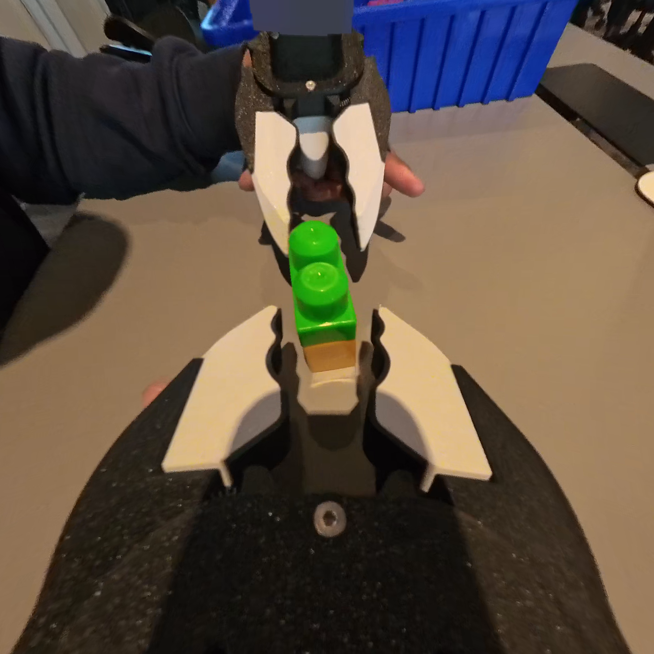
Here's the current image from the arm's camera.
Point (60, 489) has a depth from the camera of 16 cm.
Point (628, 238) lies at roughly 23 cm from the camera.
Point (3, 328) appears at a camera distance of 23 cm.
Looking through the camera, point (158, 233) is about 28 cm away.
